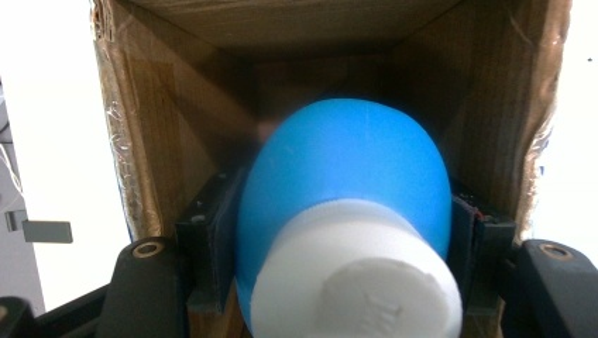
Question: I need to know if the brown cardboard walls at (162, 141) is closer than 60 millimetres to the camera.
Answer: No

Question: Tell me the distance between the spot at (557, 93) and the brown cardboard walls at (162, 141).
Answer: 98 millimetres

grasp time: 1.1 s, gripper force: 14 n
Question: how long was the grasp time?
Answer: the grasp time was 1.1 s.

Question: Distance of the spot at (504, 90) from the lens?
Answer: 76 millimetres

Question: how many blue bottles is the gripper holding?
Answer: it's holding one blue bottle.

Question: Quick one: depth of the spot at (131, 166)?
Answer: 75 millimetres

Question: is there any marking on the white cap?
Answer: yes, there's a faint raised marking on the top of it.

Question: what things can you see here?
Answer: a blue bottle with a white cap, a cardboard box, black gripper fingers, a white surface

